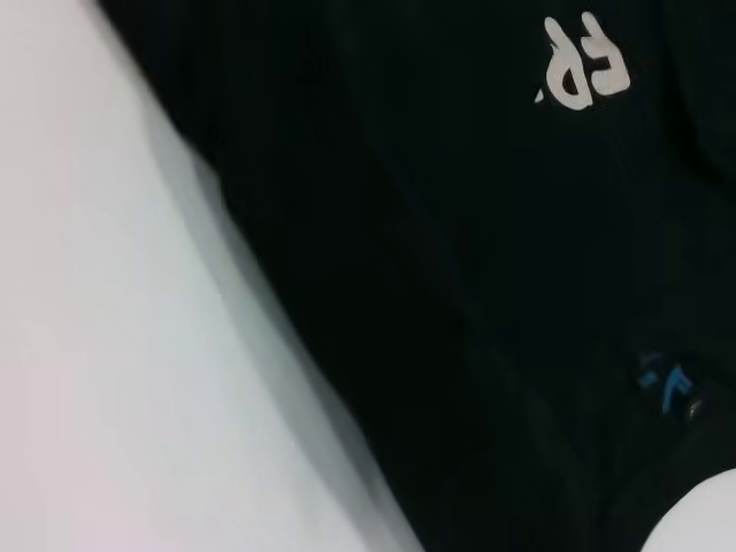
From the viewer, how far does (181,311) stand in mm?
218

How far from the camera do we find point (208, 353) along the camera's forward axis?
218 mm

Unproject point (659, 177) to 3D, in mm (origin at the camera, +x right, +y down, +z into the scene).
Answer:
(156, -54, 368)

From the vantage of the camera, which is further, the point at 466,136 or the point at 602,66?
the point at 602,66

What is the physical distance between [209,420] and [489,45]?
21.4cm

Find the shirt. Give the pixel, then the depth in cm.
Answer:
[461, 289], 25.9 cm

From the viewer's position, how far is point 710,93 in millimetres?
411

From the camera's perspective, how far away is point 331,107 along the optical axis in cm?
24.3

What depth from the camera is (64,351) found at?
7.76 inches

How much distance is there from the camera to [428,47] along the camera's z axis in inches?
11.87

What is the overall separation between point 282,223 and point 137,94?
0.207 feet

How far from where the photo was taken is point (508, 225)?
0.970ft

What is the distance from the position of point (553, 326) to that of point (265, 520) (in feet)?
0.480

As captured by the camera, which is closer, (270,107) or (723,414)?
(270,107)

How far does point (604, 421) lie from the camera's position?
0.295m

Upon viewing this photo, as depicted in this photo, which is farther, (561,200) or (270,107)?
(561,200)

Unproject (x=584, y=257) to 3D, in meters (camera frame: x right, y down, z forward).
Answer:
(0.101, -0.011, 0.317)

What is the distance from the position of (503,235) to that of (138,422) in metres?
0.164
